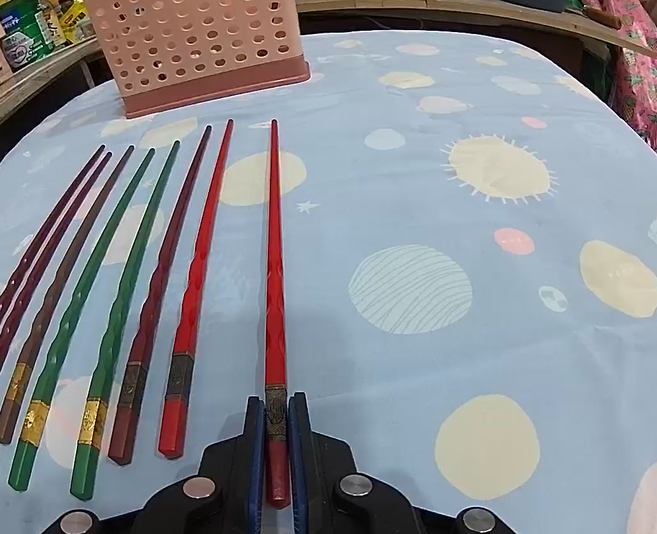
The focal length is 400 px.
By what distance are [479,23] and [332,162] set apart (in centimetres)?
61.8

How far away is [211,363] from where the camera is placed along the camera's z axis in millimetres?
140

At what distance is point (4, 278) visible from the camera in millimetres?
193

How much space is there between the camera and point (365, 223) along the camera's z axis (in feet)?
0.609

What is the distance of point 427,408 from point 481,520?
58 mm

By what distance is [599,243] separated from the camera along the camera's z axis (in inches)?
6.48

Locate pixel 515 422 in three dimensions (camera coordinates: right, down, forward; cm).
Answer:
(6.3, 4.8, 11.3)

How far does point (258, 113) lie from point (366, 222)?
0.515ft

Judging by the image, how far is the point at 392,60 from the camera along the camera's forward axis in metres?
0.360

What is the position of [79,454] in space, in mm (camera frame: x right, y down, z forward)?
(-89, 67, 111)

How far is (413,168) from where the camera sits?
21.4 cm

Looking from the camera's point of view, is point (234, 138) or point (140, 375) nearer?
point (140, 375)

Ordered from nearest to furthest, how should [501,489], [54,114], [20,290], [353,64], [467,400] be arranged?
[501,489] → [467,400] → [20,290] → [353,64] → [54,114]

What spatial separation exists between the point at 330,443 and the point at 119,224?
183 mm

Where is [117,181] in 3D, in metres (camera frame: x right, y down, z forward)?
(-0.145, -0.064, 0.247)

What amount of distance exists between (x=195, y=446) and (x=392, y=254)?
0.110 meters

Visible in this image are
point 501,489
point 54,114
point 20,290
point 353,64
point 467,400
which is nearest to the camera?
point 501,489

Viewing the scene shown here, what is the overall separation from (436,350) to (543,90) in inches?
11.89

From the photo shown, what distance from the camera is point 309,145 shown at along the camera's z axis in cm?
24.2

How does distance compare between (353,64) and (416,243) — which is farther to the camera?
(353,64)

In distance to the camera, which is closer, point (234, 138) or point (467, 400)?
point (467, 400)

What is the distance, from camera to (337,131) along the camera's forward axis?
0.825 ft

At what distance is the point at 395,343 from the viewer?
0.457 ft
